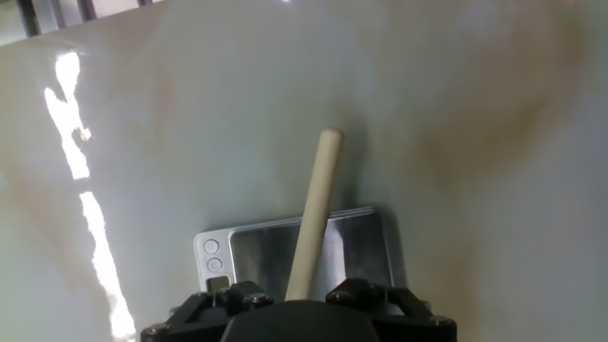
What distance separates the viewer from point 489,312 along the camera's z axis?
28.8 centimetres

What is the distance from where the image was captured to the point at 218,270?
28.1cm

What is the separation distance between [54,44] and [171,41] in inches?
3.11

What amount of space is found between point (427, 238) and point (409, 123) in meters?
0.08

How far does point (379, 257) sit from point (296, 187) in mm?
70

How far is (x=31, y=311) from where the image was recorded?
0.30 metres

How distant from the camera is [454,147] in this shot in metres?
0.28

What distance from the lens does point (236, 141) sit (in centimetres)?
28.7

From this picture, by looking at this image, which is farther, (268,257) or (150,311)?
(150,311)

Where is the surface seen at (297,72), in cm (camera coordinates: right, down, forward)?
(-0.6, -6.2, 28.3)

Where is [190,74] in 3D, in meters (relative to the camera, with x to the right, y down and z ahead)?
(-0.077, -0.062, 0.286)

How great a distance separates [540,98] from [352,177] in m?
0.13

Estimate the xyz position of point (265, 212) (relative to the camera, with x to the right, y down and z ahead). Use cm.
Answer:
(-2.8, 3.0, 28.9)

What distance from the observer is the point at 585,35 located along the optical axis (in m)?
0.27

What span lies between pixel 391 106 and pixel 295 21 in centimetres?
8.4

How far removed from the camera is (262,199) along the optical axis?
289mm

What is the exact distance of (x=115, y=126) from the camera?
29.0 cm

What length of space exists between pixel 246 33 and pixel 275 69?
30 mm

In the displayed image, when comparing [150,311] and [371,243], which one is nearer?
[371,243]

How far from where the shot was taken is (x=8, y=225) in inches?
11.68
